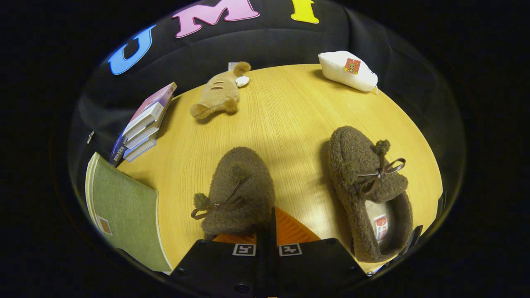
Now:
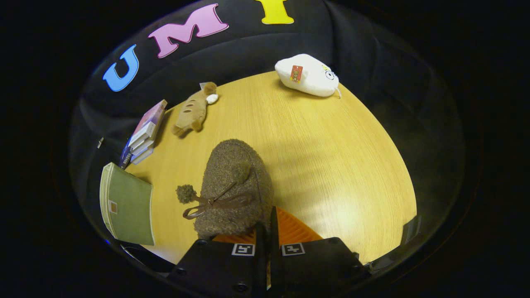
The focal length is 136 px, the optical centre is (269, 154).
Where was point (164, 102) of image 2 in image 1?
[173, 84]
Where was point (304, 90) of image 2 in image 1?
[349, 83]
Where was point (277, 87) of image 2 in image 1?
[317, 78]
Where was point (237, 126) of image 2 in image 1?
[290, 110]
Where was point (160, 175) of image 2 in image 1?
[170, 175]
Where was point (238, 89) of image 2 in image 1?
[270, 76]
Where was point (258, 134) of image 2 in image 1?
[323, 119]
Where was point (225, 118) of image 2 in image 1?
[267, 101]
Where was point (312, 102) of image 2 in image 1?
[357, 95]
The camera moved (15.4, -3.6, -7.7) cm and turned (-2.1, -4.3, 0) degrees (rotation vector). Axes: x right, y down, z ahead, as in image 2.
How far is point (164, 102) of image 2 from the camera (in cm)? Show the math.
Match in image 1: (173, 84)
Lens distortion: too large to triangulate
Estimated depth ≈ 44.7 cm
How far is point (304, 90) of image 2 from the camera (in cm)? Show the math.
Match in image 1: (349, 83)
Lens distortion: too large to triangulate
Estimated depth ≈ 32.9 cm
